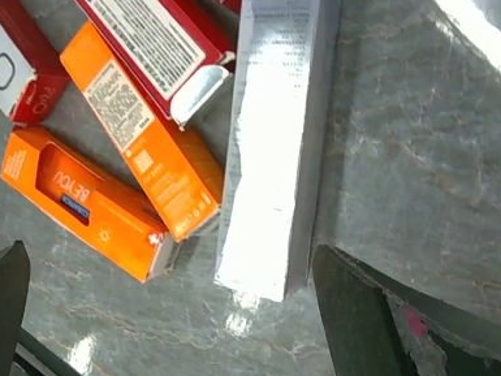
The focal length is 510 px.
Is the orange toothpaste carton @ [169, 159] closer to the image's right edge than to its left edge? no
Swinging the camera to the left, is the orange toothpaste carton @ [169, 159] lost from view earlier or later than the middle of the current shot? later
